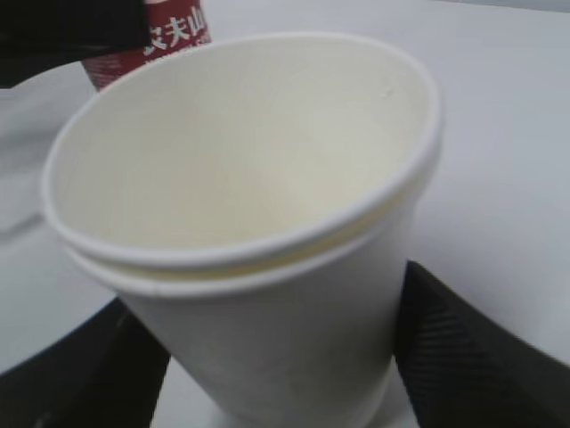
From where the picture was taken, the surface at (x=334, y=116) is about four inches away.
Straight-line distance, the surface at (x=4, y=43) to the surface at (x=203, y=207): five inches.
Going straight from the surface at (x=94, y=348) to the surface at (x=232, y=84) covers three inches.
The camera sees the surface at (x=232, y=84) at a depth of four inches.
Seen from the camera, the surface at (x=94, y=348) lies at a depth of three inches.
Measured from the camera, the surface at (x=203, y=207) is five inches away.
